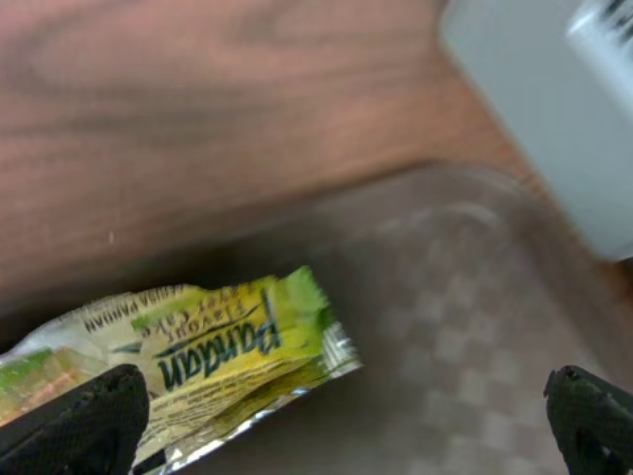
Query: How far is point (483, 400) from where the picture was taken? Measure in inches. Tell me briefly.
Result: Measured from the camera, point (483, 400) is 6.4in away.
Query: Tell me how far it is between point (500, 164) and point (442, 148). Measure in inches. Answer in a sentence.
Result: The vector from point (500, 164) to point (442, 148) has a length of 1.3in.
Query: What is the distance between the camera and point (54, 75)? Measure in inches. Answer in a sentence.
Result: Relative to the camera, point (54, 75) sits at a depth of 7.4in.
Query: Can you estimate how far point (54, 75) is from point (278, 432)? Measure in inches. Tell me briefly.
Result: From point (278, 432) to point (54, 75) it is 6.8in.
Query: need distance point (454, 205) to point (483, 400)
Measure in inches. Answer in a sentence.
Result: The direct distance between point (454, 205) and point (483, 400) works out to 3.4in.
Query: Along the viewing direction, how far away is point (278, 432)? Measure in inches. Tell me briefly.
Result: Along the camera's viewing axis, point (278, 432) is 5.7in out.
Query: Where along the depth axis is point (442, 148), counting from the camera? Measure in inches. Tell me briefly.
Result: The image puts point (442, 148) at a depth of 8.4in.
Query: Are the camera and point (215, 338) less than 2.6in apart?
Result: No.
